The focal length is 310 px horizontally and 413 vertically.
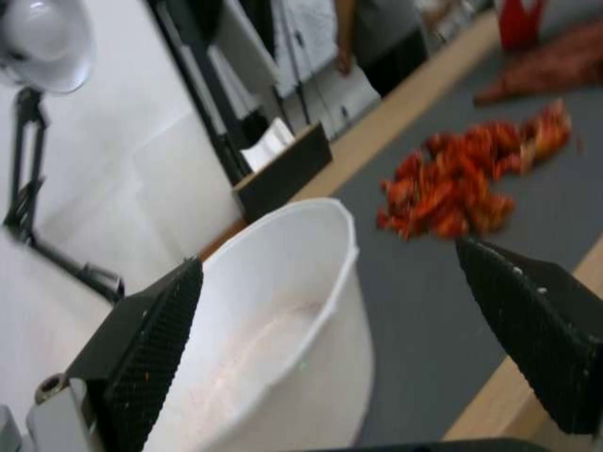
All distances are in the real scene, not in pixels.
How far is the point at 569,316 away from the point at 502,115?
0.492 m

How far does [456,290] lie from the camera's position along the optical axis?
27.5 centimetres

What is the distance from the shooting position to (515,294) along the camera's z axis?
0.269ft

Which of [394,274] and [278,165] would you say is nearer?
[394,274]

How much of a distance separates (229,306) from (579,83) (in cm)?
50.9

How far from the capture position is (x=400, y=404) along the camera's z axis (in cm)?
23.2

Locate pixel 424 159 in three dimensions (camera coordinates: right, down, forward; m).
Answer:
(0.191, -0.080, 0.482)

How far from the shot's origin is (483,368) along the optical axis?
0.731 ft

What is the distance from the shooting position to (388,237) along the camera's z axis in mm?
378

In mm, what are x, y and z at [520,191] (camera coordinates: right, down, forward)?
(234, -29, 327)

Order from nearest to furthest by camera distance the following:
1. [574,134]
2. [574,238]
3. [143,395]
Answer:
[143,395]
[574,238]
[574,134]

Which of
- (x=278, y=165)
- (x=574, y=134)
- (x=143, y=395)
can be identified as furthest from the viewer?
(x=278, y=165)

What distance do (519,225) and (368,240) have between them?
0.526 ft

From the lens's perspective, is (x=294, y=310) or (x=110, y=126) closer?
(x=294, y=310)

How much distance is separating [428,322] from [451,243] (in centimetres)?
8.4

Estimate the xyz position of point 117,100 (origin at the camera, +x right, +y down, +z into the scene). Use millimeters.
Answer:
(-489, -248, 796)

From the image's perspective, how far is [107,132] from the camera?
31.43 inches

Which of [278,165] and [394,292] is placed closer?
[394,292]

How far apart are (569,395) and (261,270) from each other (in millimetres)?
308

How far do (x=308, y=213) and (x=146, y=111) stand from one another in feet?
2.166

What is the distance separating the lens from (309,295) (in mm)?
344

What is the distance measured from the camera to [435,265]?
308 mm

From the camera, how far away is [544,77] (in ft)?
1.485
